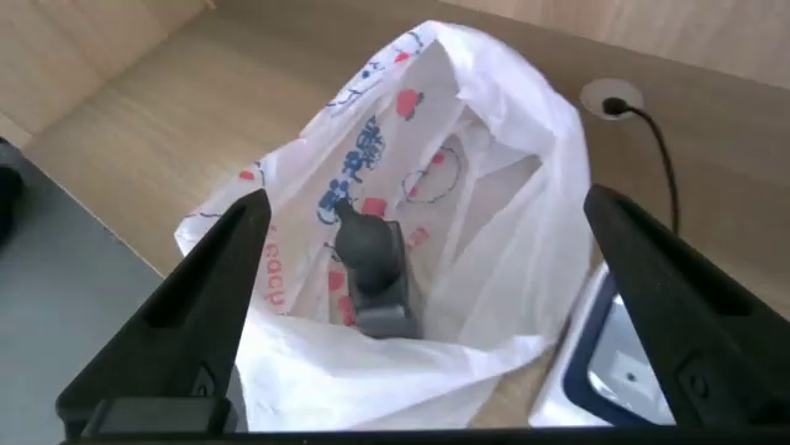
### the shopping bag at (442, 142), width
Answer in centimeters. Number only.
32.0

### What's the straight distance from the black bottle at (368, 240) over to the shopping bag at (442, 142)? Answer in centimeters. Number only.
21.0

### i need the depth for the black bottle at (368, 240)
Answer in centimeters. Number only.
21.4

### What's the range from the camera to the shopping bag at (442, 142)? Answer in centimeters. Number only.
39.5

